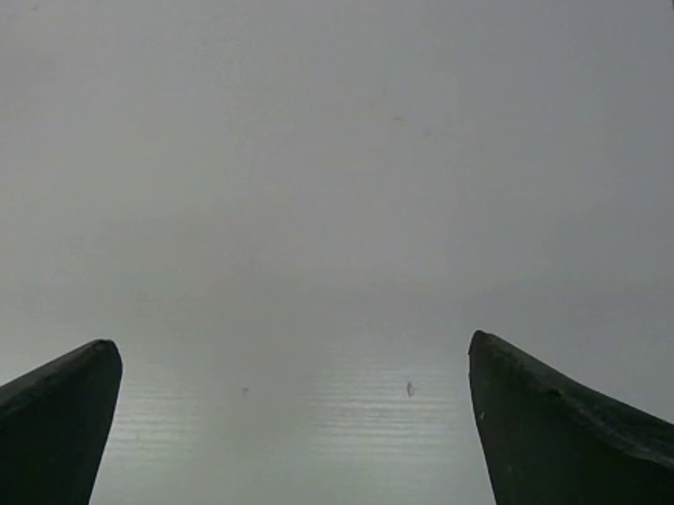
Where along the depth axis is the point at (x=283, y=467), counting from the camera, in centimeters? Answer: About 32.0 cm.
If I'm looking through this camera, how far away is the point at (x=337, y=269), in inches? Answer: About 14.3 in.
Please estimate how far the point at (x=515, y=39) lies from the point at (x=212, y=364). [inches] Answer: About 12.0 in.
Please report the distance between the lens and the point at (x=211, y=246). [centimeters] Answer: About 36.4 cm.
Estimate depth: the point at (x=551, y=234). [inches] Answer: About 14.9 in.
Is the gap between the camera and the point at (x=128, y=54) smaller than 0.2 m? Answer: No.
